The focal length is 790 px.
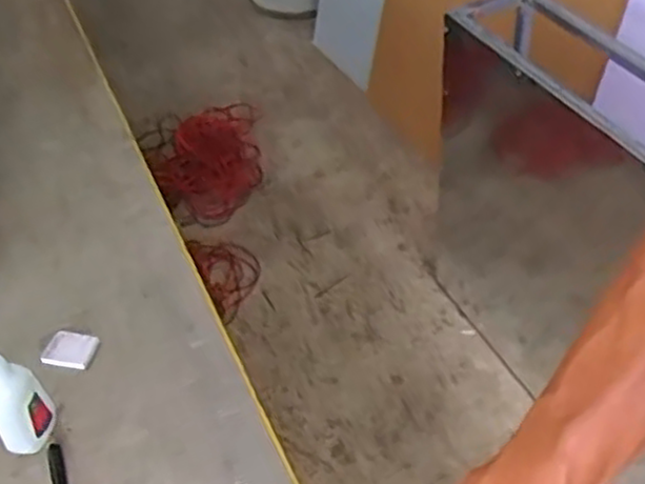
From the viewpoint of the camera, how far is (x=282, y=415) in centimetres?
142.7

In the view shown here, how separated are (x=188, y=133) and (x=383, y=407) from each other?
0.948m

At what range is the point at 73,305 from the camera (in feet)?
2.091

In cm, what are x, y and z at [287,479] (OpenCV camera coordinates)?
(-2.2, 15.2, 50.4)

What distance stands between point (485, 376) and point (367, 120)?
0.876m

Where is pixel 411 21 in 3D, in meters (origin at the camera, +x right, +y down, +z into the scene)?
(0.225, -0.555, 1.979)

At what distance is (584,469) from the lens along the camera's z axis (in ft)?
1.104

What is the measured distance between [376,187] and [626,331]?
61.25 inches

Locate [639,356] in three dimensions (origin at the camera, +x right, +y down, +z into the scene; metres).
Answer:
(0.136, 0.049, 0.339)

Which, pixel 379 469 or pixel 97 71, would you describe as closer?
pixel 97 71

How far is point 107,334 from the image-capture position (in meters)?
0.614

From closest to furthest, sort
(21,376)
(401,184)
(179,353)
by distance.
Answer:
(21,376) → (179,353) → (401,184)

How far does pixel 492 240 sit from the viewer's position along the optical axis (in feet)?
5.696

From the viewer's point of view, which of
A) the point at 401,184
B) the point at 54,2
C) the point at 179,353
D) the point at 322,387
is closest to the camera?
the point at 179,353

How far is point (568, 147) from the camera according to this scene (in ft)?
5.555

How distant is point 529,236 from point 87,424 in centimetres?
142.6

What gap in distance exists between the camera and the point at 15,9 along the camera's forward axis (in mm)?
998

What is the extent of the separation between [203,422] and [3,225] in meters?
0.299

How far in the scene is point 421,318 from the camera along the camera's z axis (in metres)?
1.583

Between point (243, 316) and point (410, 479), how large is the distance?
0.495m

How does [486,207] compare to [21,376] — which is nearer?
[21,376]

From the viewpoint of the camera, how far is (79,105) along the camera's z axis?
84.9 cm

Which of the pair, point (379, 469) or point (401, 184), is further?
point (401, 184)
